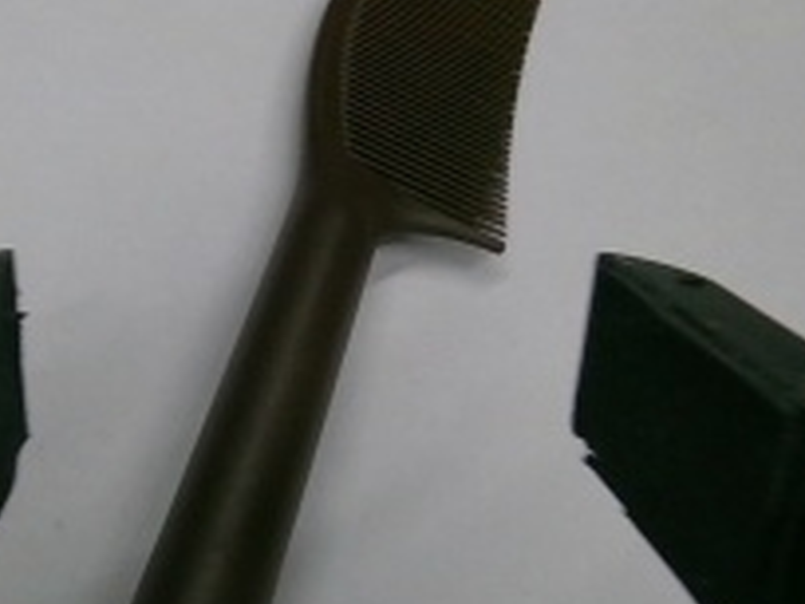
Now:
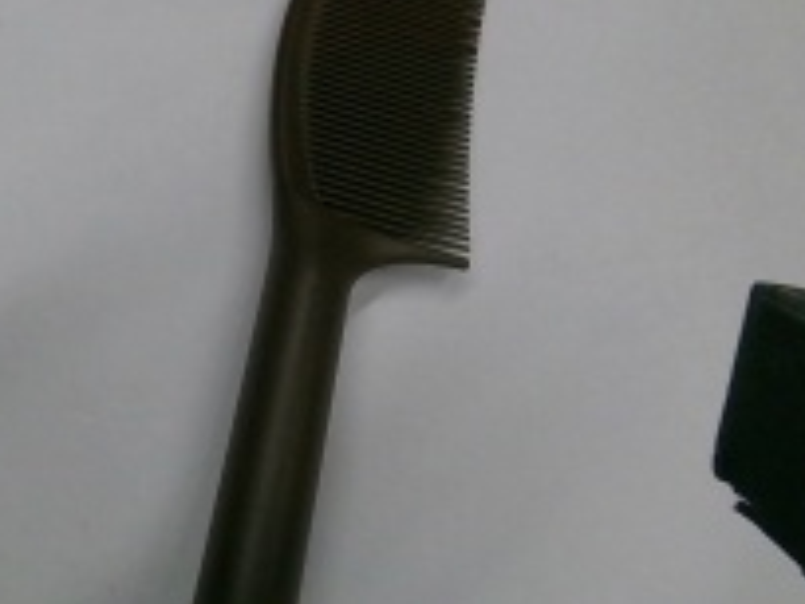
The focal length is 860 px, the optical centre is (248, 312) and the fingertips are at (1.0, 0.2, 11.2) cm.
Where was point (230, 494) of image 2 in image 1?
[225, 408]
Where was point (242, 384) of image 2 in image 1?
[249, 313]
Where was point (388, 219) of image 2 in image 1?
[423, 189]
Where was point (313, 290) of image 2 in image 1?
[340, 231]
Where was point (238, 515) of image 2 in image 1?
[232, 433]
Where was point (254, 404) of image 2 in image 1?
[261, 331]
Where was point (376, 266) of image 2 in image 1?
[406, 232]
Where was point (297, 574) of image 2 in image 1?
[291, 521]
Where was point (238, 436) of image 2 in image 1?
[242, 352]
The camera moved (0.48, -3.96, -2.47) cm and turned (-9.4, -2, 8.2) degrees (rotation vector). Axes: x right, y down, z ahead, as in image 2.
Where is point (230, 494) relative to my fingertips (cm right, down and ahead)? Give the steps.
Same point in image 1: (225, 408)
Lens distortion: small
With the camera's turn undone = (225, 408) rotated by (9.4, 2, -8.2) degrees = (259, 267)
Parallax in y = 267 - 494 = -227 px
Pixels from centre = 267 - 312 = -45 px
Depth = (focal length * move down - pixels from centre * move ahead) / parallax = (860 * (-3.96) - (-45) * (-2.47)) / (-227) = (-3405.6 - 111.15) / (-227) = -3516.75 / (-227) = 15.5 cm
Right of the camera = (x - centre x) * depth / focal length = (230 - 248) * 15.5 / 860 = -0.3 cm
Down from the camera = (y - centre y) * depth / focal length = (494 - 312) * 15.5 / 860 = 3.3 cm
From the fingertips = (right, down, depth) - fingertips = (-0.3, 3.3, 15.5) - (1.0, 0.2, 11.2) = (-1.3, 3.1, 4.3) cm
Between the fingers? no
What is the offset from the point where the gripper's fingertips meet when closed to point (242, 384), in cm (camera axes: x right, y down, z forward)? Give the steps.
Same point in image 1: (249, 313)
Lens distortion: small
With the camera's turn undone = (249, 313) rotated by (9.4, 2, -8.2) degrees = (269, 169)
Parallax in y = 169 - 384 = -215 px
Pixels from centre = 169 - 312 = -143 px
Depth = (focal length * move down - pixels from centre * move ahead) / parallax = (860 * (-3.96) - (-143) * (-2.47)) / (-215) = (-3405.6 - 353.21) / (-215) = -3758.81 / (-215) = 17.5 cm
Right of the camera = (x - centre x) * depth / focal length = (242 - 248) * 17.5 / 860 = -0.1 cm
Down from the camera = (y - centre y) * depth / focal length = (384 - 312) * 17.5 / 860 = 1.5 cm
From the fingertips = (right, down, depth) - fingertips = (-0.1, 1.5, 17.5) - (1.0, 0.2, 11.2) = (-1.1, 1.3, 6.3) cm
Between the fingers? no
